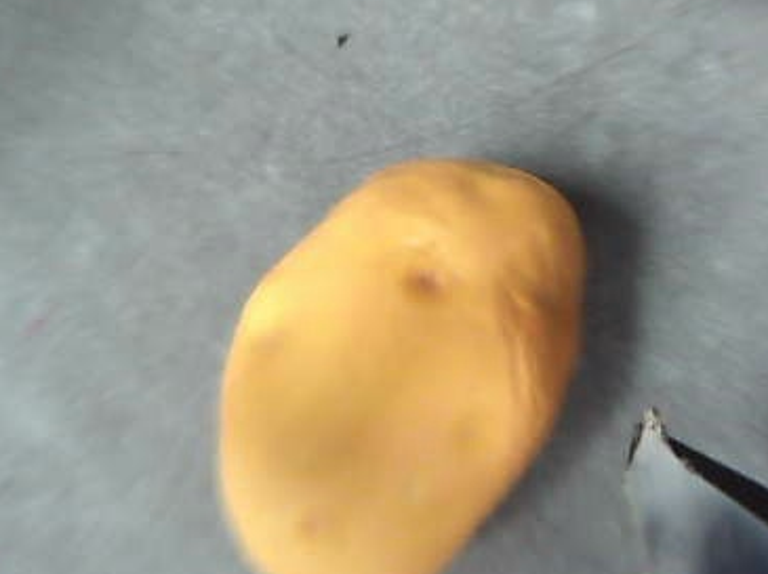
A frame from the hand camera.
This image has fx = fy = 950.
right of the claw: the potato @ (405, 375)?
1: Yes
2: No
1
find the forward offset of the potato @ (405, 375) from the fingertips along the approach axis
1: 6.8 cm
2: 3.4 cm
2
